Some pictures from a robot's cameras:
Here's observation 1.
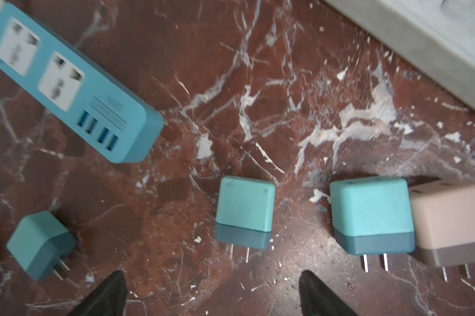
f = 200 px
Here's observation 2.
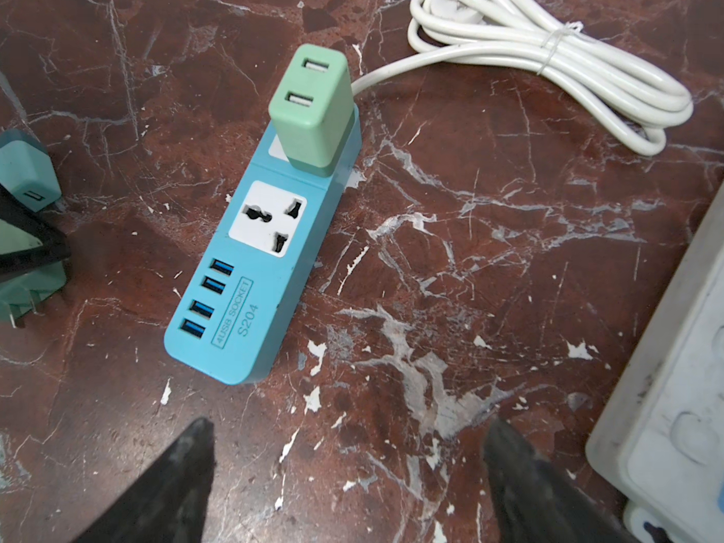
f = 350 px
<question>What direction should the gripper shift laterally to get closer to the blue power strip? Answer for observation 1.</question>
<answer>Left.</answer>
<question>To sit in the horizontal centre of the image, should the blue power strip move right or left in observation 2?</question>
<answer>Right.</answer>
